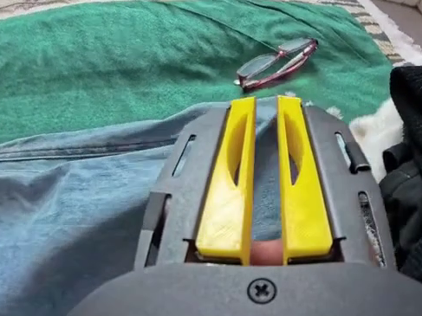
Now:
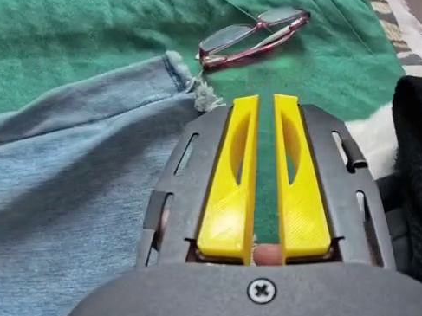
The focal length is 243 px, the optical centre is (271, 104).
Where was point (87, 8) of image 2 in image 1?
[142, 49]
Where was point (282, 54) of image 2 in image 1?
[301, 74]
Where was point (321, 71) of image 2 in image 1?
[333, 84]
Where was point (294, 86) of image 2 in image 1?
[313, 97]
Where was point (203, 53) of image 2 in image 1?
[241, 78]
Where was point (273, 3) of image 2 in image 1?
[287, 37]
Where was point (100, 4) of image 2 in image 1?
[153, 46]
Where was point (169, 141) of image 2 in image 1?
hidden
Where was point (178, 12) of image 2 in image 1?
[216, 49]
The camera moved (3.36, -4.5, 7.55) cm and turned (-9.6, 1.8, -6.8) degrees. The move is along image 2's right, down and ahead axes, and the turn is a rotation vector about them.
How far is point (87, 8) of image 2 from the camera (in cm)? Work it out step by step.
In image 1: (142, 49)
Lens distortion: too large to triangulate
Depth by eye ≈ 24.7 cm
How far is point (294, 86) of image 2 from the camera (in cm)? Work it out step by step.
In image 1: (313, 97)
Lens distortion: small
Without the rotation = (313, 97) rotated by (9.6, -1.8, 6.8) degrees = (309, 61)
Parallax in y = 61 - 86 = -25 px
Pixels from centre = 61 - 104 = -43 px
Depth = (focal length × move down - pixels from centre × move ahead) / parallax = (243 × (-4.5) - (-43) × 7.55) / (-25) = (-1093.5 - (-324.65)) / (-25) = -768.85 / (-25) = 30.8 cm
